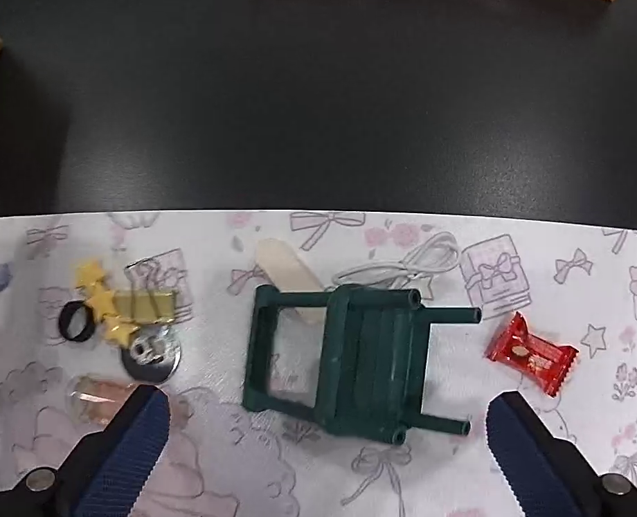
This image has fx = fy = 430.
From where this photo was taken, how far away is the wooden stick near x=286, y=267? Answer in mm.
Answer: From the viewpoint of this photo, the wooden stick near x=286, y=267 is 231 millimeters away.
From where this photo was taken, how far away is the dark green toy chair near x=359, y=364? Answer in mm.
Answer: From the viewpoint of this photo, the dark green toy chair near x=359, y=364 is 182 millimeters away.
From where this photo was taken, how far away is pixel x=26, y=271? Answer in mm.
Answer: From the viewpoint of this photo, pixel x=26, y=271 is 243 millimeters away.
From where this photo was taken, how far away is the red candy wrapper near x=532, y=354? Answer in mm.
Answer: From the viewpoint of this photo, the red candy wrapper near x=532, y=354 is 198 millimeters away.
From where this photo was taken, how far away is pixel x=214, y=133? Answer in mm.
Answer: From the viewpoint of this photo, pixel x=214, y=133 is 253 millimeters away.
